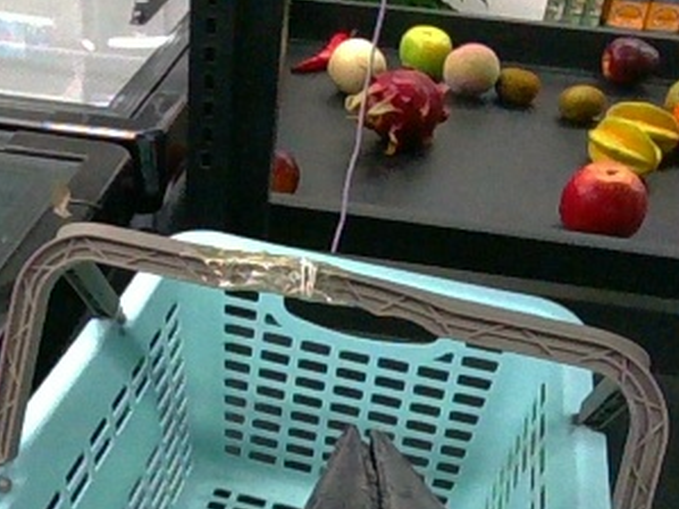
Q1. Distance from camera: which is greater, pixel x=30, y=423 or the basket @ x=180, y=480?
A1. the basket @ x=180, y=480

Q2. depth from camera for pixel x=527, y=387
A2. 60.3 centimetres

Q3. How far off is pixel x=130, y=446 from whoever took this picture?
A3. 54.9 centimetres

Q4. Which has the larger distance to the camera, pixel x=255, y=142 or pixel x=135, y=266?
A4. pixel x=255, y=142

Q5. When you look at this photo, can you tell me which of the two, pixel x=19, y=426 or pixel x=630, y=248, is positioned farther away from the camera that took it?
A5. pixel x=630, y=248

